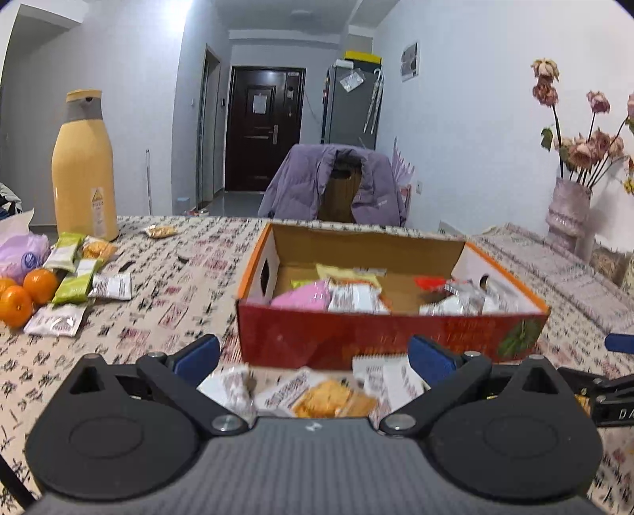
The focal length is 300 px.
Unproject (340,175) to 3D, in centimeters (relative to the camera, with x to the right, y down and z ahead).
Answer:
(10.9, -38.2, 123.9)

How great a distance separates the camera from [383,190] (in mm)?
1231

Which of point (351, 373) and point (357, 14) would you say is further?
point (357, 14)

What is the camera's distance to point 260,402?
0.21 meters

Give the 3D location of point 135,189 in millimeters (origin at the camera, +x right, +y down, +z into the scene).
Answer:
(-1723, -717, 2404)

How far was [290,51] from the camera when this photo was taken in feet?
12.31

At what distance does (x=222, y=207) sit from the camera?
3.66 metres

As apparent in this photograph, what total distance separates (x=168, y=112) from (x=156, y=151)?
0.38 m

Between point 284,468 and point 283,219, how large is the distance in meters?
1.21

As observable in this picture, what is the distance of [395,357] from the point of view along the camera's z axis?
0.25 metres

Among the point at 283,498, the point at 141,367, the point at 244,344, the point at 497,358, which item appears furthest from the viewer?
the point at 497,358

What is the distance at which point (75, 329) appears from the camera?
242mm

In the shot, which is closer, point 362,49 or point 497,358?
point 497,358

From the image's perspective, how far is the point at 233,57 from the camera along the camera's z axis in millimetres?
3701

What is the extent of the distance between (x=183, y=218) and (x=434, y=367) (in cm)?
68.6

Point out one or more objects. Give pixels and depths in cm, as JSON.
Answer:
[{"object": "red cardboard box", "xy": [357, 337], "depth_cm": 24.2}, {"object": "cracker packet", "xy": [329, 400], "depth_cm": 20.7}, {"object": "purple jacket", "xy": [302, 184], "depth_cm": 119.5}, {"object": "tall yellow bottle", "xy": [83, 170], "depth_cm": 39.6}]

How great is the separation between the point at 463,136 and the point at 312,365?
5.130 feet

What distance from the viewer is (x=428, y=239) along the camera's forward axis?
1.476 ft
